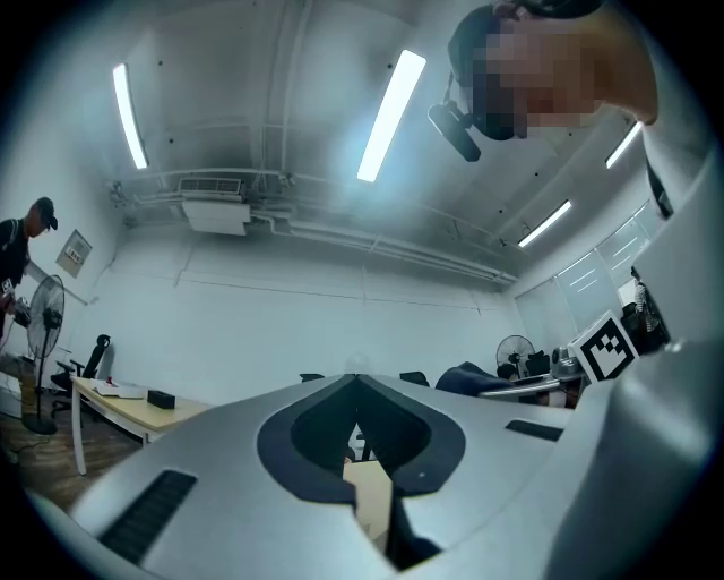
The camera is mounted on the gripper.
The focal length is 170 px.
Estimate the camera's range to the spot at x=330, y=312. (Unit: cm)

215.4 cm

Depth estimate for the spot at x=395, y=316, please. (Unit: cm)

240.8 cm

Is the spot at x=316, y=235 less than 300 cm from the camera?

yes

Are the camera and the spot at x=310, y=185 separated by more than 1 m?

yes

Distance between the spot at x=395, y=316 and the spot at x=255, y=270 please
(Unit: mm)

2060 mm

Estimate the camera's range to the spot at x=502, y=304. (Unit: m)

3.553 m

